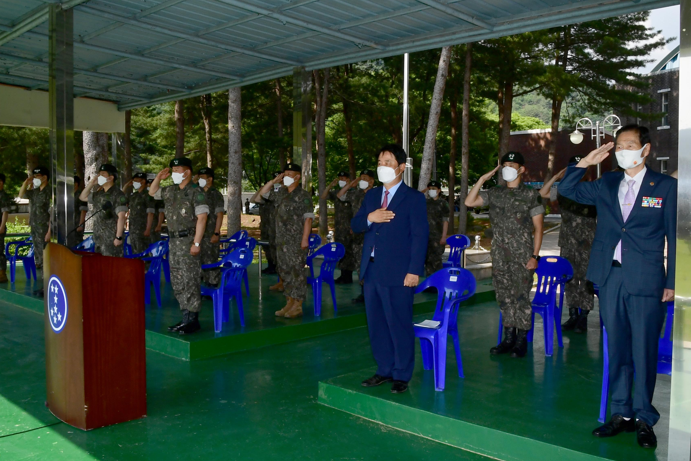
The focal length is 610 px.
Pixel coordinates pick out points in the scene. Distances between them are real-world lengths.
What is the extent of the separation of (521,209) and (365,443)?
2448 mm

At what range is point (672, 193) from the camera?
3.18 metres

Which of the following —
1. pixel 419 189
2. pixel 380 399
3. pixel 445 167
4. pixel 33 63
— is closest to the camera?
pixel 380 399

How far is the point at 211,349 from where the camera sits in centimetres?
567

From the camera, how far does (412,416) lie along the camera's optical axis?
3820 millimetres

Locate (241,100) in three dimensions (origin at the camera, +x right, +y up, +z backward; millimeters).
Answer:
(-3921, 4935, -23231)

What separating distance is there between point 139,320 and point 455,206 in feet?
104

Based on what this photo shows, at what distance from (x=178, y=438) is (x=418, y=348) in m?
2.47

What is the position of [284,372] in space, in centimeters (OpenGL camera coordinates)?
(-52, -120, -519)

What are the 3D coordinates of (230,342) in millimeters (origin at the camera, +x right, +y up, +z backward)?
(-1089, -1063, -5819)

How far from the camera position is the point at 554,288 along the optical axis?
17.5ft

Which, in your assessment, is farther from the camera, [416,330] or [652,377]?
[416,330]

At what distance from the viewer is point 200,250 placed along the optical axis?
607 cm

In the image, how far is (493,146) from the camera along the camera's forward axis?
942 inches

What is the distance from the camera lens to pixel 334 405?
4279 mm

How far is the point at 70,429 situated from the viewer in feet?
12.6

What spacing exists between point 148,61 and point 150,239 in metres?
2.66

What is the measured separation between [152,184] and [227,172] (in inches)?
828

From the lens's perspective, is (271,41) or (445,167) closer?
(271,41)

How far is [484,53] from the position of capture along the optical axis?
64.5ft

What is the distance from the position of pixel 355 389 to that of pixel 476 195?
6.56 feet

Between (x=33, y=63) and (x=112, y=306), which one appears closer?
(x=112, y=306)

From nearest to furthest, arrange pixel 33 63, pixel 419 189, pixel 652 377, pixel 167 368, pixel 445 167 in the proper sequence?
pixel 652 377, pixel 167 368, pixel 33 63, pixel 419 189, pixel 445 167
